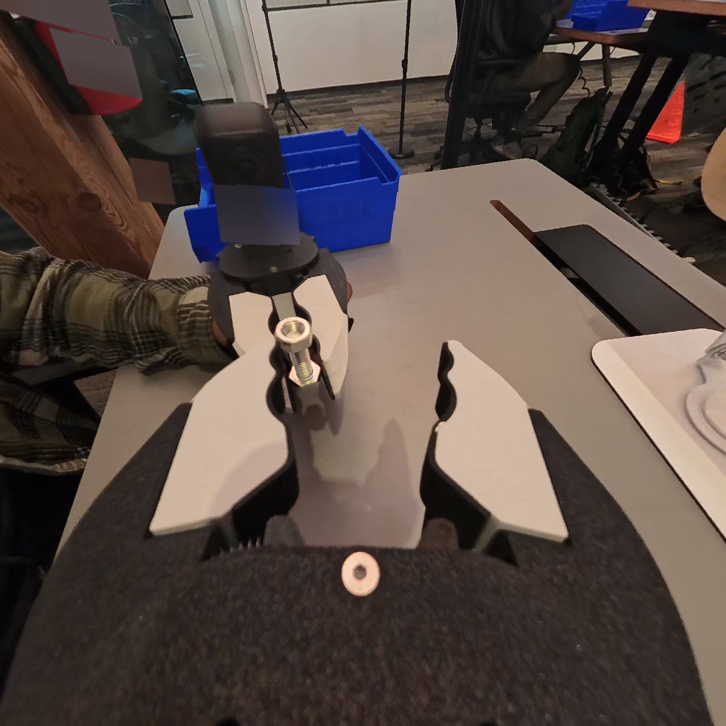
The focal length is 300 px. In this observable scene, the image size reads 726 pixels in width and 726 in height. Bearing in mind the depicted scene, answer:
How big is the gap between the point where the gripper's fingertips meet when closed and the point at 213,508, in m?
0.10

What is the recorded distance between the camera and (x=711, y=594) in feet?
0.69

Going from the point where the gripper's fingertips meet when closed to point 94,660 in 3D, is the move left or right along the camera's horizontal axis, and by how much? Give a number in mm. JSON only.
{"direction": "left", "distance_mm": 37}

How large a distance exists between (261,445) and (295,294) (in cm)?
14.7

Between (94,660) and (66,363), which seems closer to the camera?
(94,660)

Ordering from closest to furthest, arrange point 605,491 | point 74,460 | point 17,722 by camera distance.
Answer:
point 17,722
point 605,491
point 74,460

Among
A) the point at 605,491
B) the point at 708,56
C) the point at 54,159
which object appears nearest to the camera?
the point at 605,491

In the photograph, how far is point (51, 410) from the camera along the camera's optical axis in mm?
374

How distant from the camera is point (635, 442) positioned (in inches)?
10.85

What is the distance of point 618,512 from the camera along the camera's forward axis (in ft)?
0.21

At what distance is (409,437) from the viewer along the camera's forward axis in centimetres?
28.8

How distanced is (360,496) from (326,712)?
0.762ft

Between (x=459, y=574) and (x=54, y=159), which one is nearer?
(x=459, y=574)

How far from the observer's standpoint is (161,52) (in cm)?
213.6

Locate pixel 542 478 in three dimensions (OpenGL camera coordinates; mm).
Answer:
(41, -26, -69)

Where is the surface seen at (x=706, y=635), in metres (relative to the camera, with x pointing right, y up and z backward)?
(0.222, -0.176, -0.197)

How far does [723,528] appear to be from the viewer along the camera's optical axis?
230 mm

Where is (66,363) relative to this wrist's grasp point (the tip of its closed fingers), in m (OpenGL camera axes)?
(-0.395, -0.010, -0.262)

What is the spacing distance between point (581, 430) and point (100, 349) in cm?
50.1

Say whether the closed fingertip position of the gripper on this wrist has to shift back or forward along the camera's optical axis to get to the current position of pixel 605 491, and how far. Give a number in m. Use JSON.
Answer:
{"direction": "back", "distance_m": 0.077}

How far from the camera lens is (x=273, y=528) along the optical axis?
58mm

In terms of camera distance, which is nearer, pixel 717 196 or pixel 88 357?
pixel 717 196

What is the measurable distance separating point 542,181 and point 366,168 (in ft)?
1.16

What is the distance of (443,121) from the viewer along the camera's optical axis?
3.16 meters

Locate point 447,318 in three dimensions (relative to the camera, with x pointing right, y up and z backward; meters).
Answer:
(0.105, 0.056, -0.381)

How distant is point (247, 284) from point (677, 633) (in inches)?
9.25

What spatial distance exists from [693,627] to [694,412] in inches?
6.94
